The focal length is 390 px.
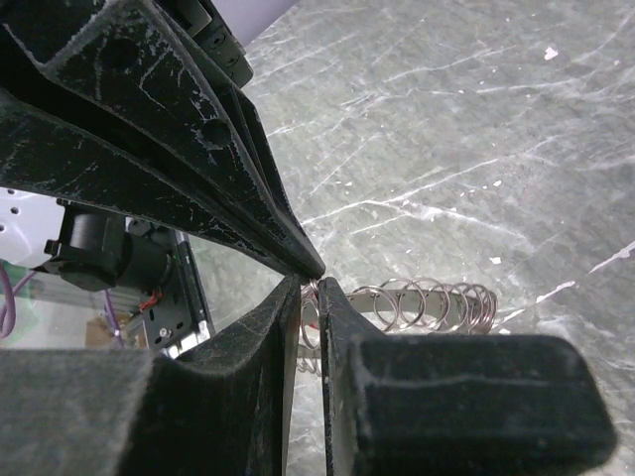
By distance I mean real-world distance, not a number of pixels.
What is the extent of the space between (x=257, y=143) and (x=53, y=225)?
0.949 ft

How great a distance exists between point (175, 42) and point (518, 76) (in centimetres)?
37.4

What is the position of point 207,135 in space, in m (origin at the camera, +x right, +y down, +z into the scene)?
(-0.031, -0.026, 0.102)

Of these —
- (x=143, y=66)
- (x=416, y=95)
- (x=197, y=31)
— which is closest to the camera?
(x=143, y=66)

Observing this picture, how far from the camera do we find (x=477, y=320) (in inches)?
12.33

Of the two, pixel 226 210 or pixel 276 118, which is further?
pixel 276 118

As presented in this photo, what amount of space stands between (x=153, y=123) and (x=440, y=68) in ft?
1.269

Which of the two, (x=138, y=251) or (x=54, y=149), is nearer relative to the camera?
(x=54, y=149)

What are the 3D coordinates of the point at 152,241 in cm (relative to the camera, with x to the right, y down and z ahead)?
(-21.2, 0.8, 47.7)

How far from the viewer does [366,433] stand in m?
0.036

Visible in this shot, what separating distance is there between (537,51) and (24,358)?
1.450 feet

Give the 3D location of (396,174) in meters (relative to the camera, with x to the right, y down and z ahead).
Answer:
(0.072, -0.061, 0.392)

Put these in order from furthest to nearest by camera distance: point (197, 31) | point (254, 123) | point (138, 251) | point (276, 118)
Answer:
point (276, 118)
point (138, 251)
point (254, 123)
point (197, 31)

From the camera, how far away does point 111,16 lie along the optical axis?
0.067 meters

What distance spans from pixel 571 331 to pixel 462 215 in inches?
4.86

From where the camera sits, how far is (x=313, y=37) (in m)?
0.515

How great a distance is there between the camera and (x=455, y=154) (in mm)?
370

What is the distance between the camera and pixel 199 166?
10.7 cm

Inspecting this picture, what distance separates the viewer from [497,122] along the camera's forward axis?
36.0 centimetres

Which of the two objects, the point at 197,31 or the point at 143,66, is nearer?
the point at 143,66

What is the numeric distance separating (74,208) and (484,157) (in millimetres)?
387

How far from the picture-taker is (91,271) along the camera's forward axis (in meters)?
0.379

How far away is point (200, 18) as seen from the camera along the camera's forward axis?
0.115 meters
